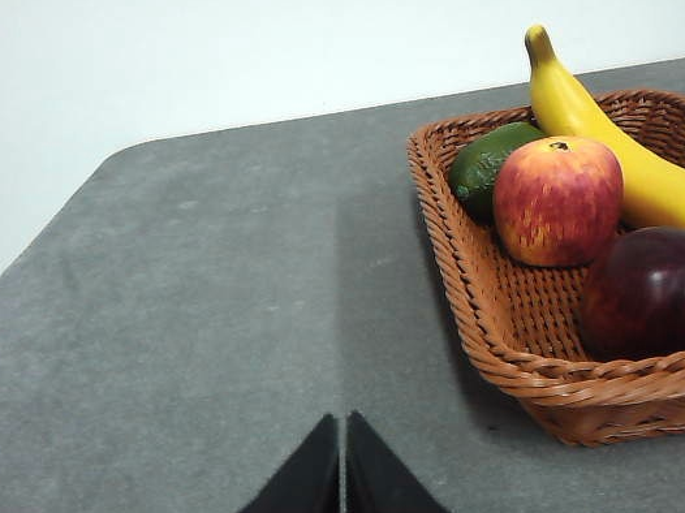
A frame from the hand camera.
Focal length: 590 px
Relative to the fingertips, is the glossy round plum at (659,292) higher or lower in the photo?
In the photo, the glossy round plum at (659,292) appears higher than the fingertips.
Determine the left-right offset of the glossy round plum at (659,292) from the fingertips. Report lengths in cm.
Around 12.5 cm to the right.
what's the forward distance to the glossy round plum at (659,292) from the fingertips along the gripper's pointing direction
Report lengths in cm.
Still 11.7 cm.
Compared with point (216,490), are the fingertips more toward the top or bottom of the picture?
The fingertips are nearer the top of the picture than point (216,490).
